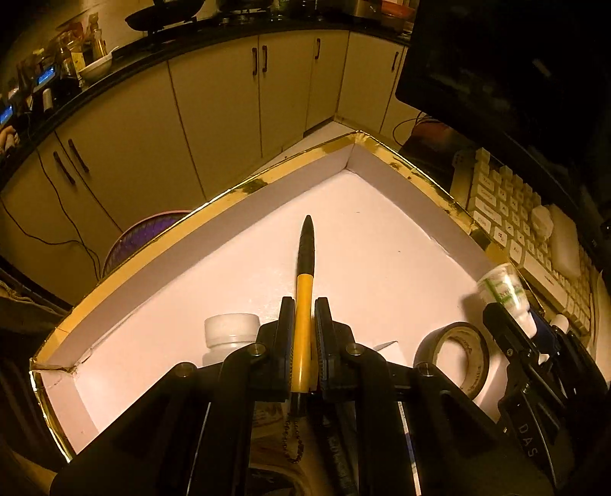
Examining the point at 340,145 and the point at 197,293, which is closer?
the point at 197,293

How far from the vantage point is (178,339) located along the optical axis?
0.122 m

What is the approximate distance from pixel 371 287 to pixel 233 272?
0.300ft

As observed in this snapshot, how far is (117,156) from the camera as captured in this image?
0.501 m

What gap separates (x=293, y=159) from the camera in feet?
0.507

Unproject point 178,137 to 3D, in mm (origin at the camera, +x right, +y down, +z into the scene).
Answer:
(-433, -393, 665)

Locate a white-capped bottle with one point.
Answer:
[229, 332]

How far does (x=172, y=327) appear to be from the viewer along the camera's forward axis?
12.4 centimetres

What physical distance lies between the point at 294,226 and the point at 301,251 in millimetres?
28

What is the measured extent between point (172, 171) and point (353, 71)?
4.018ft

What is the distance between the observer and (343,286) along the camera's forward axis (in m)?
0.151

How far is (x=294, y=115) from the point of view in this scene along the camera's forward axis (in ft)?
3.724

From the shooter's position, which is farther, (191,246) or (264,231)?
(264,231)

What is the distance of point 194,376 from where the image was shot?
2.66 inches

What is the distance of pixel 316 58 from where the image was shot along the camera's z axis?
92.0cm

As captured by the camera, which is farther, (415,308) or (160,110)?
(160,110)

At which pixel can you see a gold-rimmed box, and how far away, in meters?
(267, 183), 0.147 meters

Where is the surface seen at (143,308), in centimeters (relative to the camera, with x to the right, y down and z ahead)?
(-10.5, 3.8, 12.5)

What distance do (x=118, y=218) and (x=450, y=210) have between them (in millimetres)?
897
